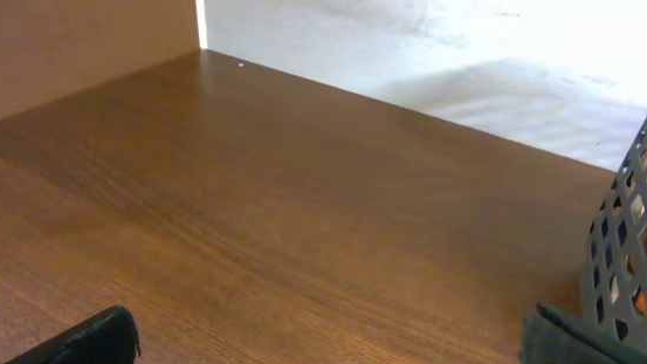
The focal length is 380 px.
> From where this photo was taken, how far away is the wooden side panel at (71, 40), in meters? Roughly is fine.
0.53m
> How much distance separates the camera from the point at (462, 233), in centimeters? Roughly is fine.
39cm
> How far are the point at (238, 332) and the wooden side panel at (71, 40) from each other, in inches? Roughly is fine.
19in
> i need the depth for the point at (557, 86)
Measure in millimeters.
509mm
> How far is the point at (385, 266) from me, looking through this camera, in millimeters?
342mm
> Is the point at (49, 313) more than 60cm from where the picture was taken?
no
